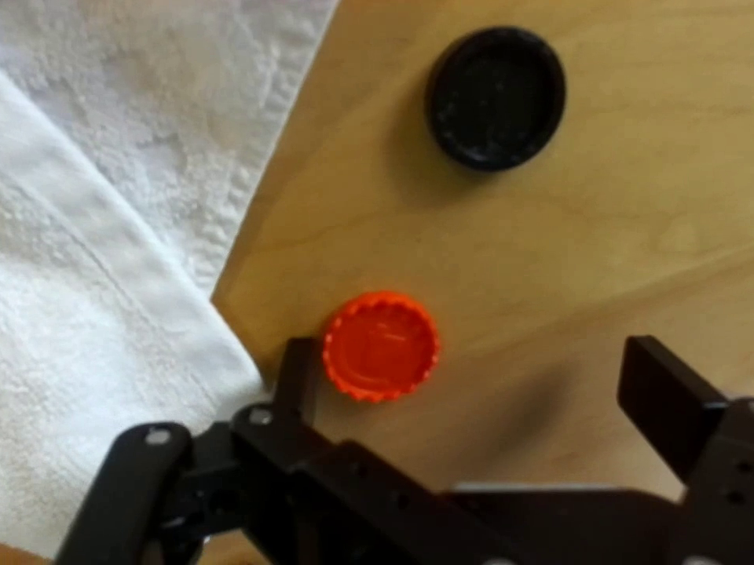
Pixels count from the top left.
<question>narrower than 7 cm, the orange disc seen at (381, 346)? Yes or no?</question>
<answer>Yes.</answer>
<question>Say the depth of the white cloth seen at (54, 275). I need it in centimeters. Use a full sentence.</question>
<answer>The depth of the white cloth seen at (54, 275) is 12.7 cm.</answer>
